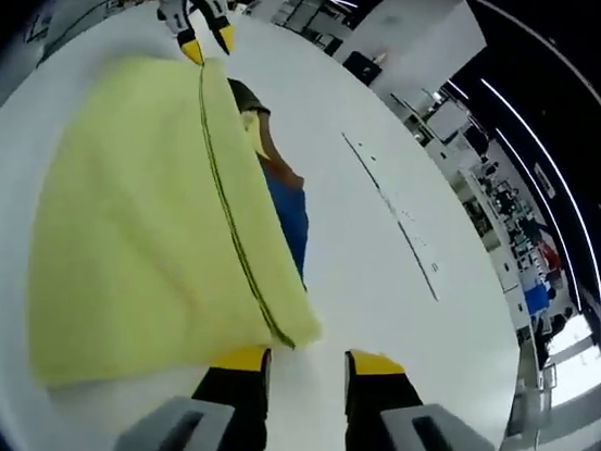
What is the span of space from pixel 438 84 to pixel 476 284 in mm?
3108

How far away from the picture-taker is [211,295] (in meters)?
0.11

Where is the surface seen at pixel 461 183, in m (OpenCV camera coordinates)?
(1.746, -0.499, 2.035)

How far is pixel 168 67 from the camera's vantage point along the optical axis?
215 millimetres

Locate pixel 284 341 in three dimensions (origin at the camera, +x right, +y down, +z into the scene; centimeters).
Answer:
(-1.0, 7.0, 12.5)

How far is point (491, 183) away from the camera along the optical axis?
368.8 centimetres

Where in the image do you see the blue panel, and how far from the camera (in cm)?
[295, 225], 17.4 cm

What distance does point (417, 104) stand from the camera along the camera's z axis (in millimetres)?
1924

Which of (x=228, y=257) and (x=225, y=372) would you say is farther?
(x=228, y=257)

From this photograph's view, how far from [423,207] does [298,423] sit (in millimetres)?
400

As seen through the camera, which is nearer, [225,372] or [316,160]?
[225,372]

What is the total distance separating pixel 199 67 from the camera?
24.4 centimetres

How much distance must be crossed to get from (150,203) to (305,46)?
124.7cm

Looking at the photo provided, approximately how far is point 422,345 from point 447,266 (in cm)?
18.3

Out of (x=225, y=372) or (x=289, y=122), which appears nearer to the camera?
(x=225, y=372)

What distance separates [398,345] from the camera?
17.1 cm

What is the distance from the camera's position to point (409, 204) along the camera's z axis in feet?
1.14

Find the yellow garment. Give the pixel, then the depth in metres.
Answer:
[140,214], 0.114 metres

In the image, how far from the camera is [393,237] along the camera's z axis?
0.26 metres
